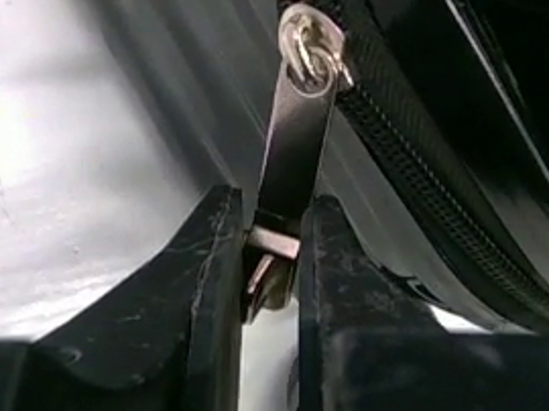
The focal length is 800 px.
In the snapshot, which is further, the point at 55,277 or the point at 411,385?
the point at 55,277

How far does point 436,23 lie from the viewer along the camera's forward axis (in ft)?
0.447

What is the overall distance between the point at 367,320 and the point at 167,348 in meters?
0.021

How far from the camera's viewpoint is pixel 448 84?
143 mm

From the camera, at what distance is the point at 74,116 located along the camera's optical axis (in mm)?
232

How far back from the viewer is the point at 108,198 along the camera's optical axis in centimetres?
23.8

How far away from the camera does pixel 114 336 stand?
8.0cm

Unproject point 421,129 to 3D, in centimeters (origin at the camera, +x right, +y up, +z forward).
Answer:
(2.8, 1.5, 15.2)

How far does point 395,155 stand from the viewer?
0.159 m

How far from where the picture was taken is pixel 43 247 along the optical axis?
0.230 meters

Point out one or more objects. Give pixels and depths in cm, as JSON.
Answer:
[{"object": "zipper track", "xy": [442, 188], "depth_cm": 16.1}]

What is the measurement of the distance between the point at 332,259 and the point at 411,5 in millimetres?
56

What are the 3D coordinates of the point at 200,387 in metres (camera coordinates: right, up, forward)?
(-0.008, -0.019, 0.085)

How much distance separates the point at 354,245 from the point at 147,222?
0.474 feet

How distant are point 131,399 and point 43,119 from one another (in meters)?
0.185

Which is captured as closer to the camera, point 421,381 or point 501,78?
point 421,381

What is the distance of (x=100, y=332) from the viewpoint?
0.267 feet

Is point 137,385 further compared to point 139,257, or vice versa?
point 139,257
